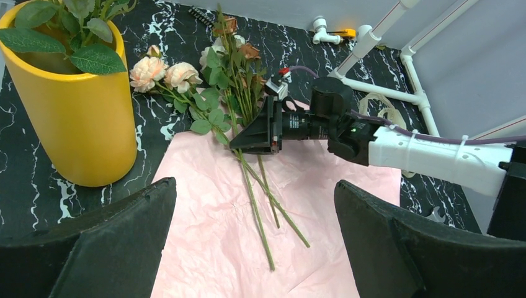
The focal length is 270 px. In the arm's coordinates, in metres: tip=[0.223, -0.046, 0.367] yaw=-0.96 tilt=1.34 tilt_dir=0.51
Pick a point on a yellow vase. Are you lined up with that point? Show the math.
Yellow vase: pixel (77, 105)
Where the gripper would land, going straight down: (170, 244)
Gap right in the image ≈ -0.125 m
Gap up in the image ≈ 0.093 m
Image right, in the arm's axes = (cos(yaw), sin(yaw)) = (cos(-0.96), sin(-0.96)) = (0.574, -0.819)
Image up, in the arm's axes = (-sin(yaw), cos(yaw)) = (0.819, 0.574)
Move = gap right × image right + gap up × image up = -0.125 × (0.574, -0.819) + 0.093 × (0.819, 0.574) = (0.004, 0.156) m
New position = tip + move = (0.223, -0.046) + (0.004, 0.156) = (0.227, 0.110) m
Length of the move = √(0.004² + 0.156²) = 0.156 m
Lined up (within 0.02 m)? 0.156 ≥ 0.02, so no
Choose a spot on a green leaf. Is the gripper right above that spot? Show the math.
Green leaf: pixel (95, 59)
Where the gripper would land, going straight down: (170, 244)
Gap right in the image ≈ -0.114 m
Gap up in the image ≈ 0.120 m
Image right, in the arm's axes = (cos(yaw), sin(yaw)) = (cos(-0.96), sin(-0.96)) = (0.574, -0.819)
Image up, in the arm's axes = (-sin(yaw), cos(yaw)) = (0.819, 0.574)
Move = gap right × image right + gap up × image up = -0.114 × (0.574, -0.819) + 0.120 × (0.819, 0.574) = (0.033, 0.162) m
New position = tip + move = (0.223, -0.046) + (0.033, 0.162) = (0.256, 0.116) m
Length of the move = √(0.033² + 0.162²) = 0.165 m
Lined up (within 0.02 m)? 0.165 ≥ 0.02, so no
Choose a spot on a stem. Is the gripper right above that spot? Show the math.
Stem: pixel (260, 161)
Where the gripper would land, going straight down: (170, 244)
Gap right in the image ≈ 0.154 m
Gap up in the image ≈ 0.171 m
Image right, in the arm's axes = (cos(yaw), sin(yaw)) = (cos(-0.96), sin(-0.96)) = (0.574, -0.819)
Image up, in the arm's axes = (-sin(yaw), cos(yaw)) = (0.819, 0.574)
Move = gap right × image right + gap up × image up = 0.154 × (0.574, -0.819) + 0.171 × (0.819, 0.574) = (0.228, -0.028) m
New position = tip + move = (0.223, -0.046) + (0.228, -0.028) = (0.451, -0.074) m
Length of the move = √(0.228² + (-0.028)²) = 0.230 m
Lined up (within 0.02 m)? 0.230 ≥ 0.02, so no
